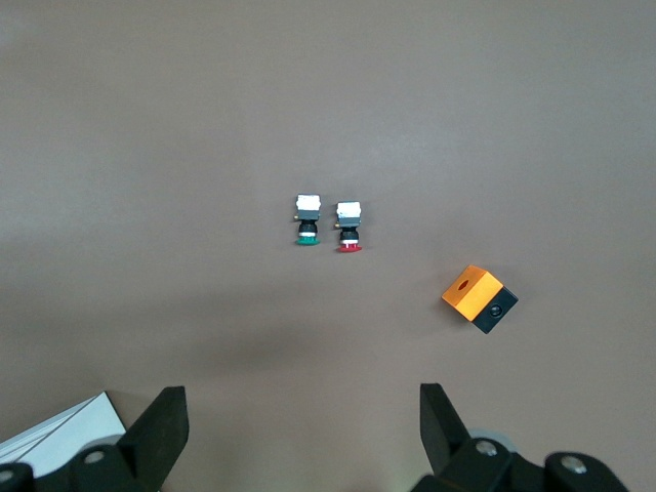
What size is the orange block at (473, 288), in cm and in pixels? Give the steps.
Real span ≈ 6.8 cm
Edges: (457, 308), (488, 273)
Span in pixels = √((488 - 457)² + (308 - 273)²) = 47 px
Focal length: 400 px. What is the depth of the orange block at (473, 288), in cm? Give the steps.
Depth = focal length · real span / span in pixels = 400 · 6.8 / 47 = 57.9 cm
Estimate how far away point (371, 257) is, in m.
0.649
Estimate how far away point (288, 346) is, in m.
0.662
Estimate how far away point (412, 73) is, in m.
0.617
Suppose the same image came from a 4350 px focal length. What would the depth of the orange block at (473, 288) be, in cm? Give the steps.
Depth = focal length · real span / span in pixels = 4350 · 6.8 / 47 = 629.4 cm
